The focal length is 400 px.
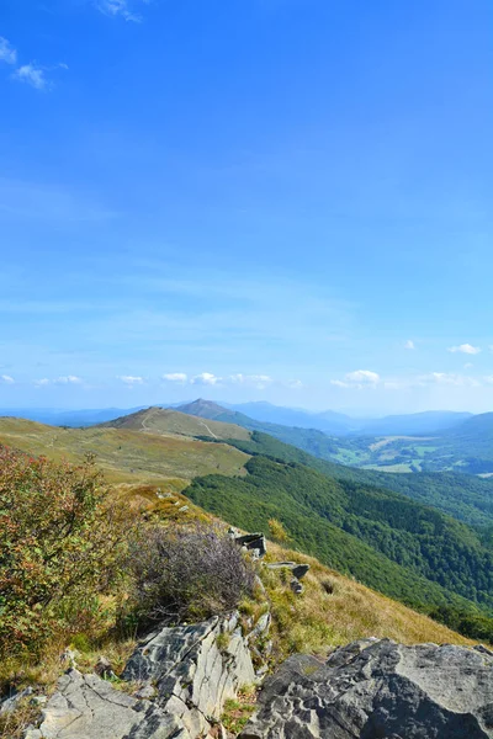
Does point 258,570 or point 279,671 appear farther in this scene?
point 258,570

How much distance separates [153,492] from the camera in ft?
158

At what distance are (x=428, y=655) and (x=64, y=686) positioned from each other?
23.0ft

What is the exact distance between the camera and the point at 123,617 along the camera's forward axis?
1116 centimetres

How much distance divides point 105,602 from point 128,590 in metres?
0.94

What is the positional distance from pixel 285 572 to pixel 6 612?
12.4 m

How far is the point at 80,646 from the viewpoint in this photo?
9.20 metres

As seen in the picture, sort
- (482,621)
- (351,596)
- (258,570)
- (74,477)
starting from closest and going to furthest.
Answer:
(74,477) < (258,570) < (351,596) < (482,621)

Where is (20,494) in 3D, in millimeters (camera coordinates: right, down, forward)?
(-5428, 3002, 9547)

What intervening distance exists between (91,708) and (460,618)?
216ft

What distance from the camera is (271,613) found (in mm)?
12789

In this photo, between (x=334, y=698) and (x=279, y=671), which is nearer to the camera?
(x=334, y=698)

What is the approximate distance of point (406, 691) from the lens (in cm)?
693

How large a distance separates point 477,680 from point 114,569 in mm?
8294

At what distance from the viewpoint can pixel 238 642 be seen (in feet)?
32.0

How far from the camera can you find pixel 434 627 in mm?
20656

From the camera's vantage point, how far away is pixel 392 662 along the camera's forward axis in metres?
7.98

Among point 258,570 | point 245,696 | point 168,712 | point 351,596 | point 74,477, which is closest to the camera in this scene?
point 168,712

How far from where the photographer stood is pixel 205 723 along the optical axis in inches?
277

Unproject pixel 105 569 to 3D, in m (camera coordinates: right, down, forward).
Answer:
(-3.56, 5.05, 10.04)

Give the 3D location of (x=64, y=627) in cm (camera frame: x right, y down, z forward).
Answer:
(-406, 577, 888)

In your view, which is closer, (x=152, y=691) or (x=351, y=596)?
(x=152, y=691)

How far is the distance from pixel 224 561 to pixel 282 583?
6137mm
